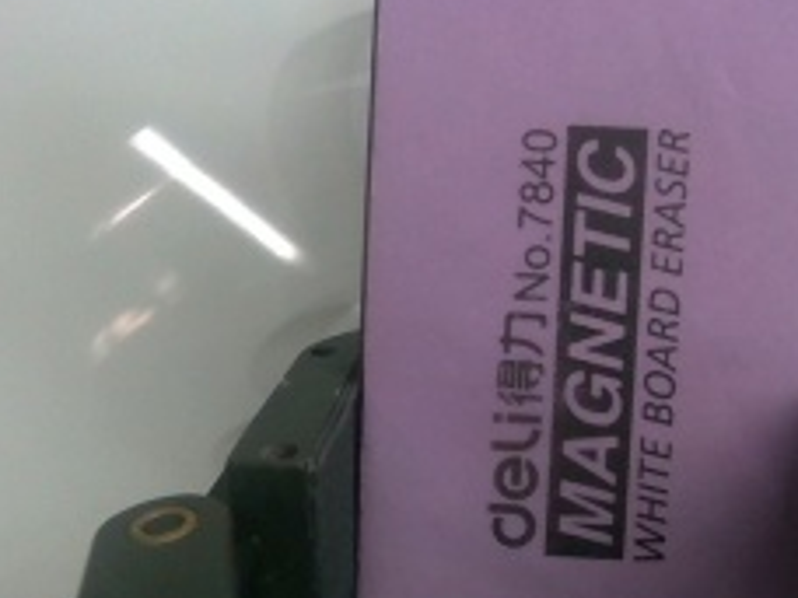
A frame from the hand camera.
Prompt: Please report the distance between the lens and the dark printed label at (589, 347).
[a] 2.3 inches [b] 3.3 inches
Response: [b] 3.3 inches

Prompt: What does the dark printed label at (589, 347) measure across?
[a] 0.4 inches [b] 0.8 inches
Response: [b] 0.8 inches

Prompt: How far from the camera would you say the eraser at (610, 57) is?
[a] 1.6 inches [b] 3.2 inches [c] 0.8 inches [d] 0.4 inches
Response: [b] 3.2 inches

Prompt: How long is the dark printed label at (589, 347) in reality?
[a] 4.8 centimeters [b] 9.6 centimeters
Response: [a] 4.8 centimeters

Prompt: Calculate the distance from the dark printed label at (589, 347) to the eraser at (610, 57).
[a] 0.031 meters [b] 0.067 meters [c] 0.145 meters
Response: [a] 0.031 meters

